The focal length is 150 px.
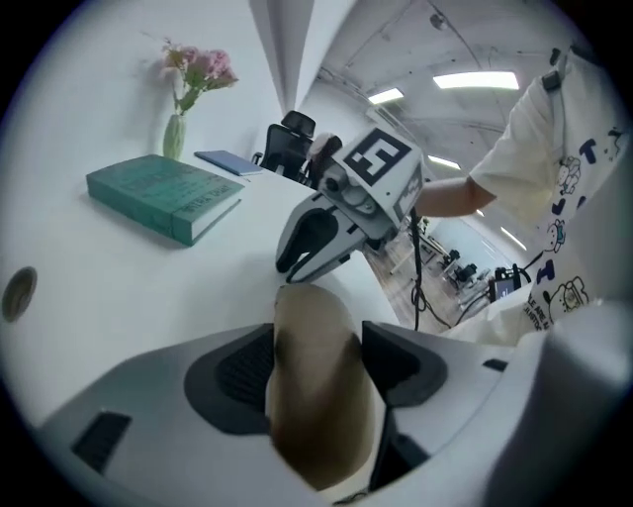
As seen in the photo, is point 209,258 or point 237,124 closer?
point 209,258

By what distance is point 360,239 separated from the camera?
14.5 cm

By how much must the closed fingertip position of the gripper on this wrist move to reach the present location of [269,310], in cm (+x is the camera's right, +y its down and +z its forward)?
(-5.8, 0.7, 3.8)

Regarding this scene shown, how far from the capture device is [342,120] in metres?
4.024

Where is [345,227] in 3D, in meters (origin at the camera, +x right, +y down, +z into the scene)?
(0.030, -0.028, 0.154)

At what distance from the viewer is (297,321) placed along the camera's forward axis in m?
0.089

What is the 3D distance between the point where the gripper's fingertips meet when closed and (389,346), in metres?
0.057

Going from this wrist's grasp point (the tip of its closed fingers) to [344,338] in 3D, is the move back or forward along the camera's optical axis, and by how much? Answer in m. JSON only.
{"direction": "back", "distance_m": 0.028}

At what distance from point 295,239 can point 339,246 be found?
0.199ft

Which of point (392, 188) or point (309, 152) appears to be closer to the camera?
point (392, 188)

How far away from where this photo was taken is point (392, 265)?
9.557 feet

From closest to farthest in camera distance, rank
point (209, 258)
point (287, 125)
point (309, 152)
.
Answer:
point (209, 258) < point (287, 125) < point (309, 152)

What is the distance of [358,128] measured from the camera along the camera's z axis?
4249 millimetres

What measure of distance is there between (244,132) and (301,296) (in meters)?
1.307

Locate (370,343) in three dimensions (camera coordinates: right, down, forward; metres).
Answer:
(0.030, 0.050, 0.074)

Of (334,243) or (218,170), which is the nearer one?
(334,243)

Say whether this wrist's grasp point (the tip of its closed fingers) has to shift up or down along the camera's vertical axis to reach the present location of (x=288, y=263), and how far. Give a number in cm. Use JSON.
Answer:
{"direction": "up", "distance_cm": 4.0}

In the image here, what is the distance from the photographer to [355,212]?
150 mm

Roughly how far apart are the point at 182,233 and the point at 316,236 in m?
0.162

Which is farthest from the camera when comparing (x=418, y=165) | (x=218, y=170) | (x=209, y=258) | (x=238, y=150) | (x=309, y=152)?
(x=309, y=152)

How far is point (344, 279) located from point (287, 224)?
137 millimetres

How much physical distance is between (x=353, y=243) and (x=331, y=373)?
0.113 m

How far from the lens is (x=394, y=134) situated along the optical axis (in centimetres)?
10.7

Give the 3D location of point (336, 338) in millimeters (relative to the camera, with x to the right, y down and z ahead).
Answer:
(11, 50, 80)

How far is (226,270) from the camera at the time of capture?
0.507 feet

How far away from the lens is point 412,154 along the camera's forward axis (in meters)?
0.098

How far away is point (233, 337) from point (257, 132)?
1.776m
